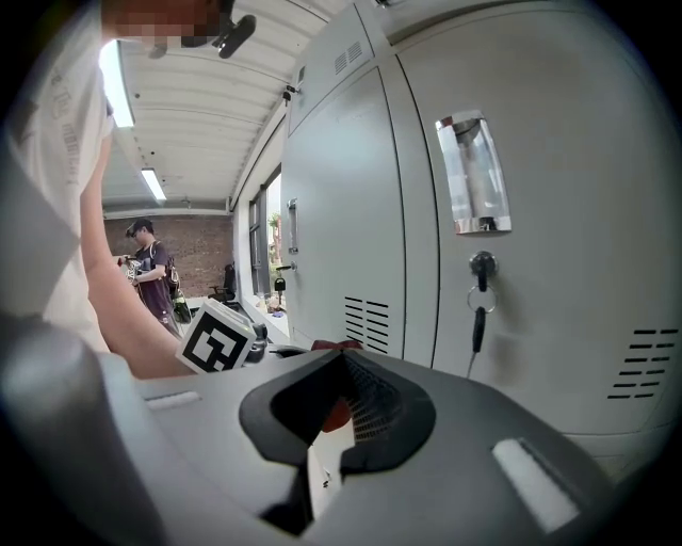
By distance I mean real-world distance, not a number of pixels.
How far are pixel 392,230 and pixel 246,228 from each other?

389 centimetres

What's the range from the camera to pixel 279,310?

222 centimetres

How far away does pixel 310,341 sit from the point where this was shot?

30 centimetres

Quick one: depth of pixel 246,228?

322 centimetres

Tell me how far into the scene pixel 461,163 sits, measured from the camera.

10 centimetres

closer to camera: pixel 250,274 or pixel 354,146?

pixel 354,146

